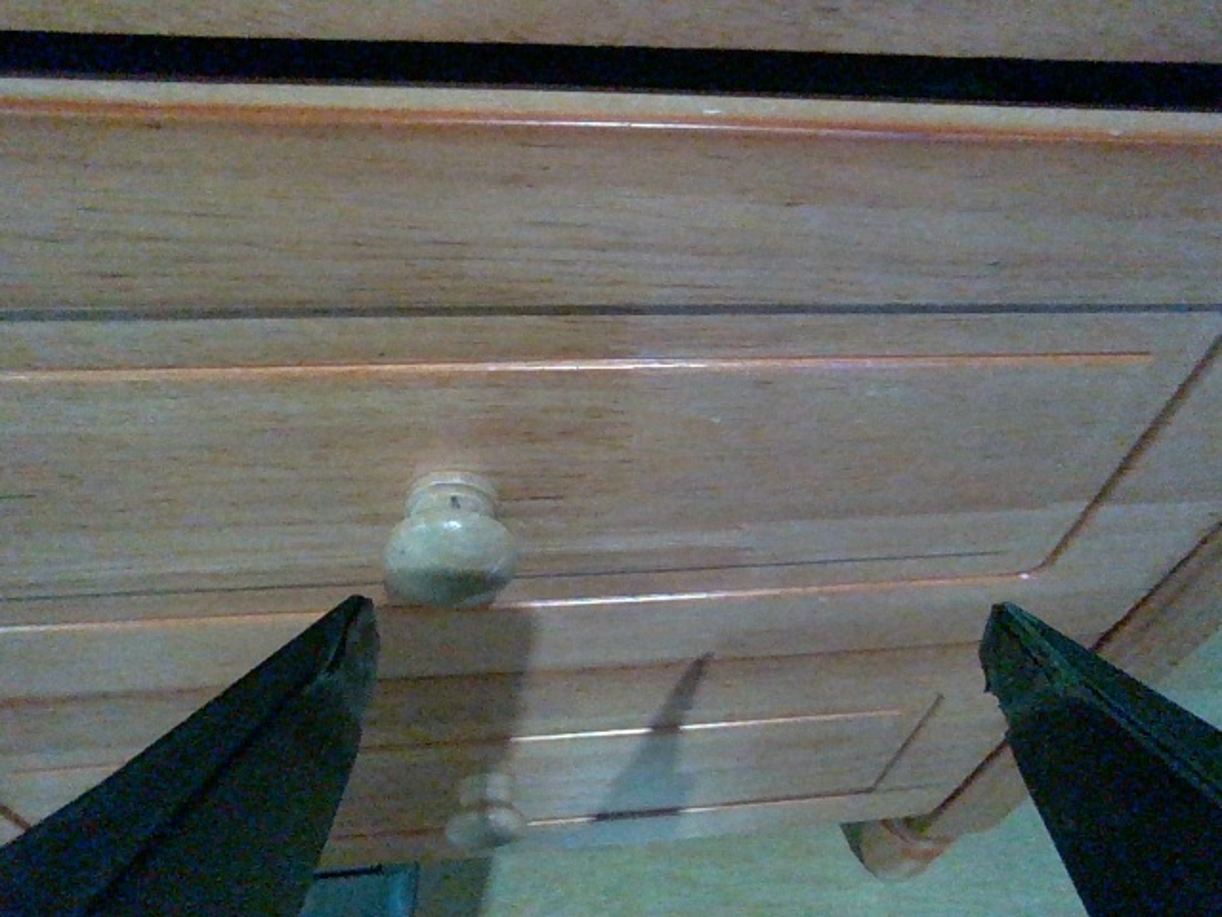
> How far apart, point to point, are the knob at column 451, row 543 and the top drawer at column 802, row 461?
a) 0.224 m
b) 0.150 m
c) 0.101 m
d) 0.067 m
d
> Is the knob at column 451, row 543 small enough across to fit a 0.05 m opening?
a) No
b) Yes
b
